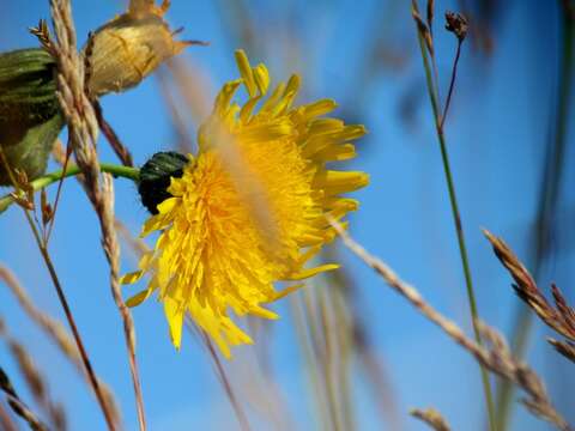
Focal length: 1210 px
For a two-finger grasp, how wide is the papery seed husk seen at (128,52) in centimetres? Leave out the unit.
1.1
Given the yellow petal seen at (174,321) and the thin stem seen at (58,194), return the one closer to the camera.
thin stem
